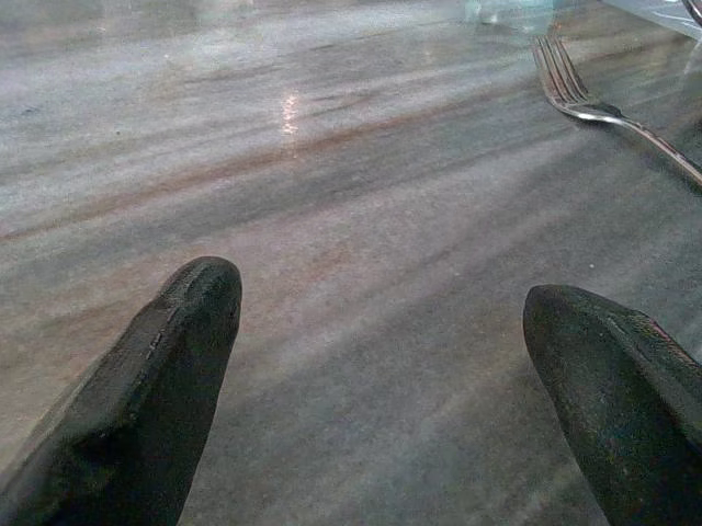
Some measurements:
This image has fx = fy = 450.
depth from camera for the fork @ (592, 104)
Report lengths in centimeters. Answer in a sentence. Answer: Along the camera's viewing axis, the fork @ (592, 104) is 18.1 cm out.
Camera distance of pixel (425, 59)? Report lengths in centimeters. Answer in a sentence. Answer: The distance from the camera to pixel (425, 59) is 20.3 cm.
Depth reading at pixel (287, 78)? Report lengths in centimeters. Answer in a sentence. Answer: The distance between the lens and pixel (287, 78) is 18.4 cm.
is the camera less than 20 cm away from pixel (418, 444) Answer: yes
